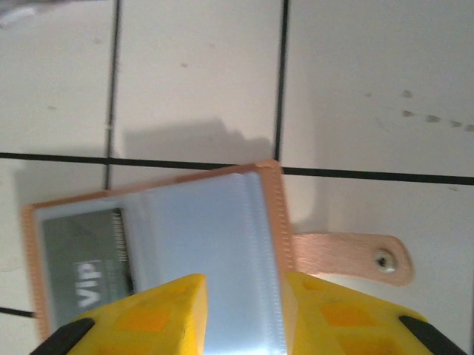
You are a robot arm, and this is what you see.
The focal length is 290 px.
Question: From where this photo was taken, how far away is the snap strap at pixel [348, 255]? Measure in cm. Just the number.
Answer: 14.6

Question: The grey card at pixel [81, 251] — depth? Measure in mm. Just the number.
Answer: 167

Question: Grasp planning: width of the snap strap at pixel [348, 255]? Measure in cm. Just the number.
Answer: 2.2

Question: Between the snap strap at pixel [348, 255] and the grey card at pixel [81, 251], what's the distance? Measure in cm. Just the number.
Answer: 14.7

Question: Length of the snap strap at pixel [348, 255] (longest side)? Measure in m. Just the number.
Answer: 0.056

